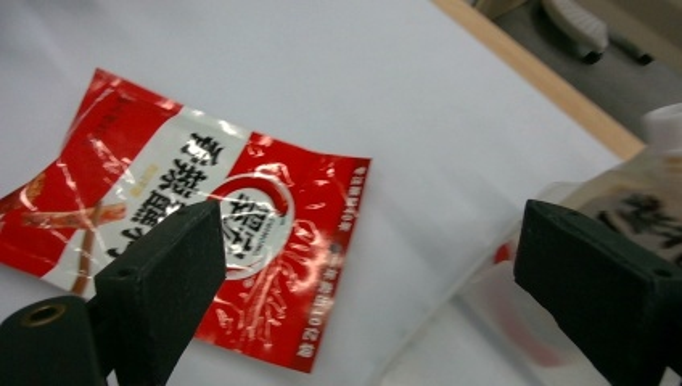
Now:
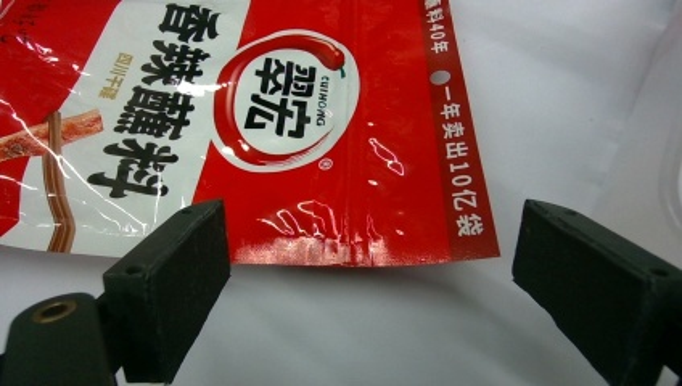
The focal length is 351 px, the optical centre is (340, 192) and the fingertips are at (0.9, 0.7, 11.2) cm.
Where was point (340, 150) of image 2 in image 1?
[260, 276]
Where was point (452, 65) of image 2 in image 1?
[344, 243]
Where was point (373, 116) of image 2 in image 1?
[287, 261]
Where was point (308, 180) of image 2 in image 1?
[234, 291]
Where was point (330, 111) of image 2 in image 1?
[265, 247]
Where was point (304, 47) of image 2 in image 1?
[268, 192]
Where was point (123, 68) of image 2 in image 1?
[149, 175]
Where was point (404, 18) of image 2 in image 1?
[334, 195]
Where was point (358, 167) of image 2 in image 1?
[264, 293]
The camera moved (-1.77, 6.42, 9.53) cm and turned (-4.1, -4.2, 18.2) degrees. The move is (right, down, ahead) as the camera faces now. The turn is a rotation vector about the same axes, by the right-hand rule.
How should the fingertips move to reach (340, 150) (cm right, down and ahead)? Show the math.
Same point in image 1: (260, 276)
Lens distortion: small
Without the rotation = (260, 276) rotated by (4.1, 4.2, -18.2) degrees = (313, 266)
Shift in y = 266 - 150 = 116 px
Pixels from centre = 266 - 192 = 74 px
Depth = (focal length × move down - pixels from centre × move ahead) / shift = (351 × 6.42 - 74 × 9.53) / 116 = (2253.42 - 705.22) / 116 = 1548.2 / 116 = 13.3 cm
Right of the camera = (x - centre x) × depth / focal length = (340 - 340) × 13.3 / 351 = 0.0 cm
Down from the camera = (y - centre y) × depth / focal length = (150 - 192) × 13.3 / 351 = -1.6 cm
From the fingertips = (right, down, depth) - fingertips = (0.0, -1.6, 13.3) - (0.9, 0.7, 11.2) = (-0.9, -2.3, 2.1) cm
Is that point where the fingertips would close? no
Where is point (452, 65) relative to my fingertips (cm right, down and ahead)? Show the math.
Same point in image 1: (344, 243)
Lens distortion: small
Without the rotation = (344, 243) rotated by (4.1, 4.2, -18.2) degrees = (381, 210)
Shift in y = 210 - 65 = 145 px
Pixels from centre = 210 - 192 = 18 px
Depth = (focal length × move down - pixels from centre × move ahead) / shift = (351 × 6.42 - 18 × 9.53) / 145 = (2253.42 - 171.54) / 145 = 2081.88 / 145 = 14.4 cm
Right of the camera = (x - centre x) × depth / focal length = (452 - 340) × 14.4 / 351 = 4.6 cm
Down from the camera = (y - centre y) × depth / focal length = (65 - 192) × 14.4 / 351 = -5.2 cm
From the fingertips = (right, down, depth) - fingertips = (4.6, -5.2, 14.4) - (0.9, 0.7, 11.2) = (3.7, -5.9, 3.2) cm
Is that point where the fingertips would close? no
